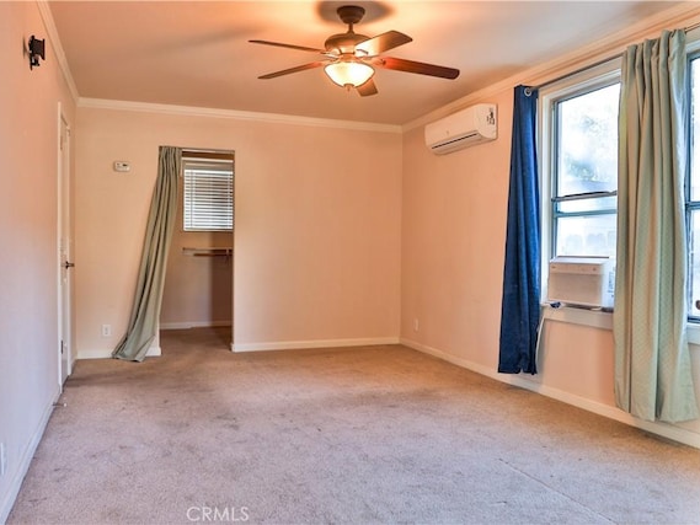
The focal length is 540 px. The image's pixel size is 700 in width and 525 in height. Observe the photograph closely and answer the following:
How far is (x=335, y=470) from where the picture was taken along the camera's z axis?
104 inches

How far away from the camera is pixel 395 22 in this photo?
330 centimetres

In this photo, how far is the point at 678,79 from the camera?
9.53ft

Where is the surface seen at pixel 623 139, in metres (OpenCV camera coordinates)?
(1.64, -0.74, 3.22)

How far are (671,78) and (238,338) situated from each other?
14.3 ft

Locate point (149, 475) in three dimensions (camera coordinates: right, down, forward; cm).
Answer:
(-95, 101, 256)

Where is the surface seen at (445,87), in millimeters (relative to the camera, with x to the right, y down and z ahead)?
(821, -1494, 4597)

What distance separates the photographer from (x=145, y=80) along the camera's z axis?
4471 millimetres

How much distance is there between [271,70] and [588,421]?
133 inches

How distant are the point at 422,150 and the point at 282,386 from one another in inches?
115

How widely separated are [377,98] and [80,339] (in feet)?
11.8

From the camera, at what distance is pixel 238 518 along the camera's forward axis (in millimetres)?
2176

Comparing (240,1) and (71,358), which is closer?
(240,1)

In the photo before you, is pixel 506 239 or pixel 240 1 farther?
pixel 506 239

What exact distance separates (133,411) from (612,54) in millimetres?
3858

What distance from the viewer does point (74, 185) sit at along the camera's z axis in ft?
16.5

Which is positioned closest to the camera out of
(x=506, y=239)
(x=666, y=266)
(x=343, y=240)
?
(x=666, y=266)

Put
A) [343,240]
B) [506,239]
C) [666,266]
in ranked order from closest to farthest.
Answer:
[666,266], [506,239], [343,240]

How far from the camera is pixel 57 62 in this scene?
3.74 meters

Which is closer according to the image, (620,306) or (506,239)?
(620,306)

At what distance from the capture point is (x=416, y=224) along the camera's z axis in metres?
5.85

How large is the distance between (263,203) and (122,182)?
1.39 metres

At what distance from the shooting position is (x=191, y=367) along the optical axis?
4879mm
